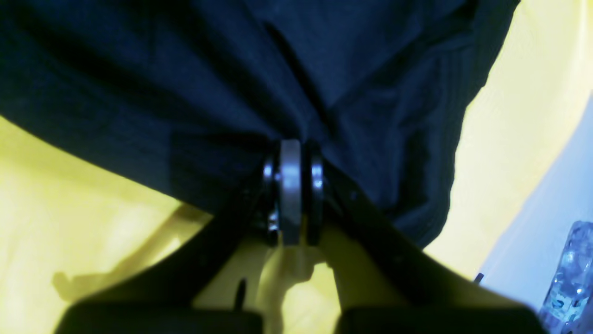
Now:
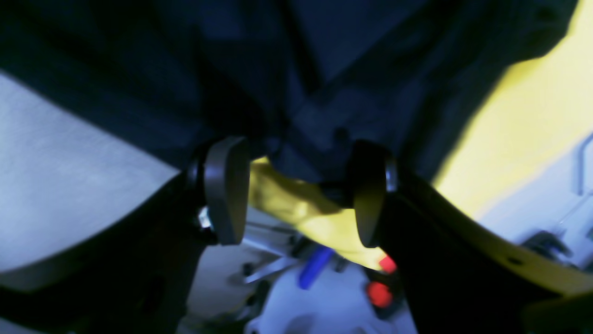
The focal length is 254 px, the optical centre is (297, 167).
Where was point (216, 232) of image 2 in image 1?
on the gripper
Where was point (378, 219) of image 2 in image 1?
on the gripper
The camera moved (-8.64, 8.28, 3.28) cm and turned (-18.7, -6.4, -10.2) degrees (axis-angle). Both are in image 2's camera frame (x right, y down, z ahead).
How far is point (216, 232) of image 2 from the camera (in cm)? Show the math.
Same point in image 1: it moves with the camera, so can't triangulate
Estimated depth: about 8.8 cm
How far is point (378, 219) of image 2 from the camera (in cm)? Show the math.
Same point in image 1: it moves with the camera, so can't triangulate
Estimated depth: about 8.6 cm
